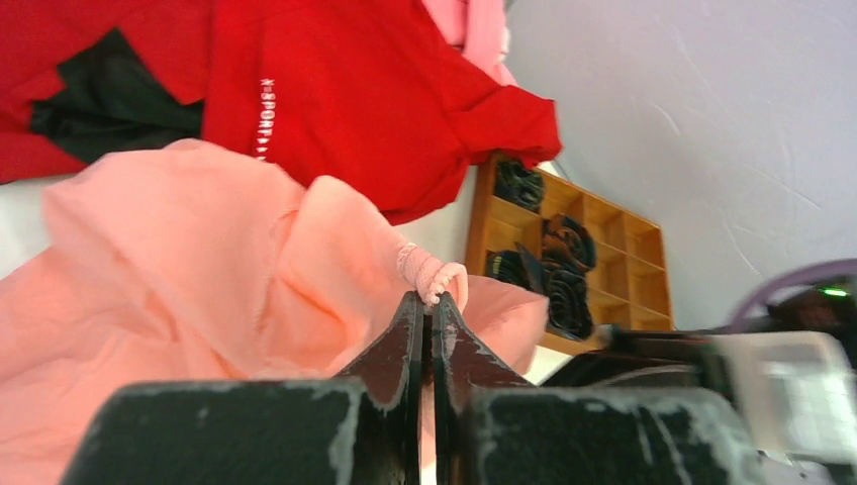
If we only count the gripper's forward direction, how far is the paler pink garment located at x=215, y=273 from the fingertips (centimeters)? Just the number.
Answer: 10
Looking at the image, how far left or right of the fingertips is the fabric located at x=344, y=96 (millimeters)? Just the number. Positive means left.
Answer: +85
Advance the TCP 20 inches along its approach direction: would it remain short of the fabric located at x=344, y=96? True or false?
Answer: False.
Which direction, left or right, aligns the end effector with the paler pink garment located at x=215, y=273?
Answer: left
